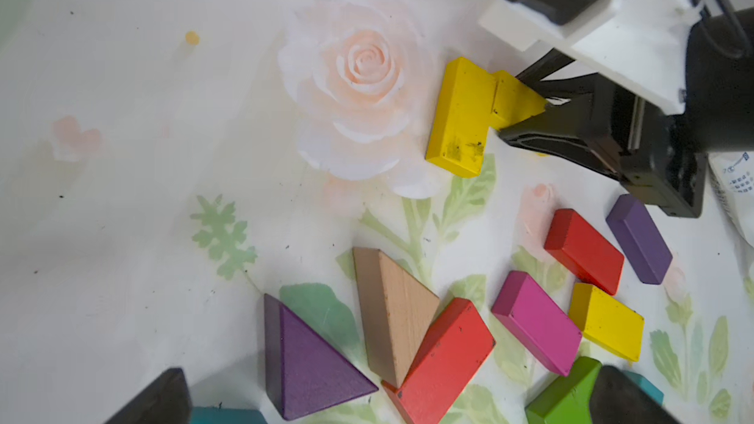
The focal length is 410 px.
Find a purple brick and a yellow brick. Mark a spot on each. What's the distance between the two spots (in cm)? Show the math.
Purple brick: at (629, 219), depth: about 30.4 cm
Yellow brick: at (609, 323), depth: about 27.7 cm
Difference across the image: about 6.8 cm
Depth difference = 30.4 - 27.7 = 2.7 cm
Total distance = sqrt(difference across the image^2 + depth difference^2) = sqrt(6.8^2 + 2.7^2) = 7.3 cm
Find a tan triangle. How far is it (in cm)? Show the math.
Pixel: (398, 303)
Edges: (362, 319), (436, 309)
Apparent size = sqrt((436 - 362)^2 + (319 - 309)^2) = 75 px
True size: about 3.7 cm
Depth = focal length * true size / apparent size = 410 * 3.7 / 75 = 20.2 cm
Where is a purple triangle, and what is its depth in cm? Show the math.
Pixel: (312, 377)
Edges: (269, 397), (323, 339)
Apparent size = sqrt((323 - 269)^2 + (397 - 339)^2) = 79 px
True size: about 3.1 cm
Depth = focal length * true size / apparent size = 410 * 3.1 / 79 = 16.1 cm
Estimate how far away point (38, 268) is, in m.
0.149
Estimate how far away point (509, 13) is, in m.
0.166
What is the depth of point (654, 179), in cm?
18.4
